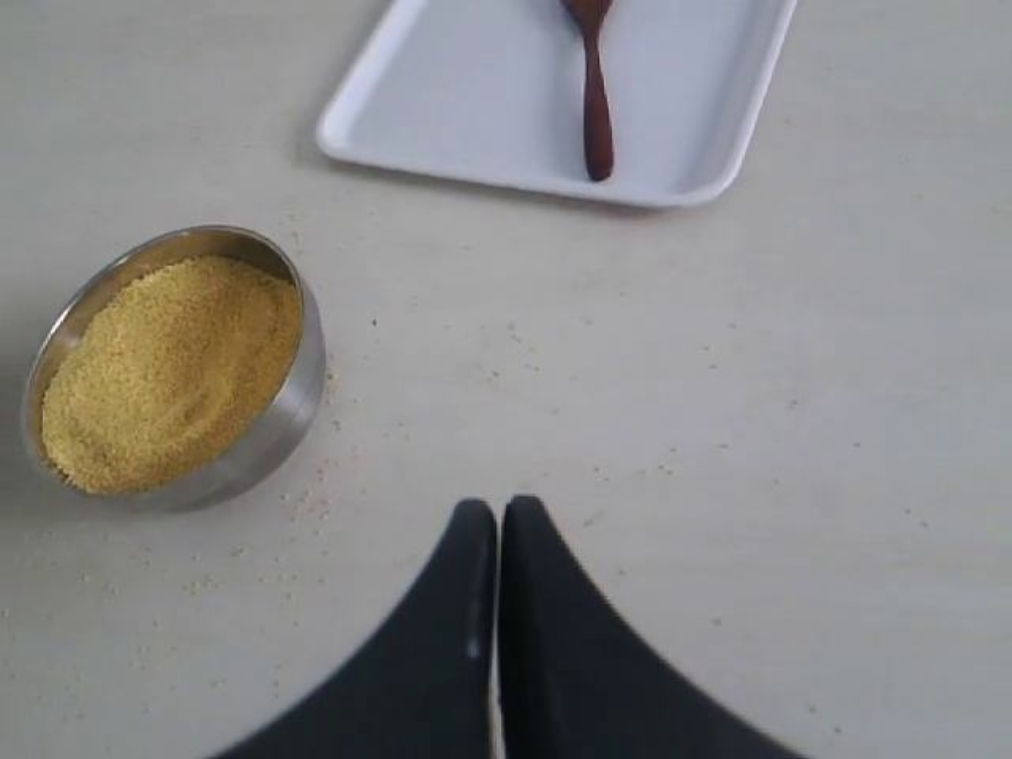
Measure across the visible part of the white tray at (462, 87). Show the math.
Actual size: about 26.1 cm
Edges: (329, 103), (761, 103)
Size in the image = 761 - 329 = 432 px
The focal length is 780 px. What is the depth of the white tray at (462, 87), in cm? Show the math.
Depth = focal length * actual size / size in the image = 780 * 26.1 / 432 = 47.1 cm
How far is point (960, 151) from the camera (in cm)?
37.5
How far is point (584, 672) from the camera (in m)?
0.073
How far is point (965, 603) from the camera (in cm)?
28.2
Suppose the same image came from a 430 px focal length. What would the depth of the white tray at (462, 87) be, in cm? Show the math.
Depth = focal length * actual size / size in the image = 430 * 26.1 / 432 = 26.0 cm
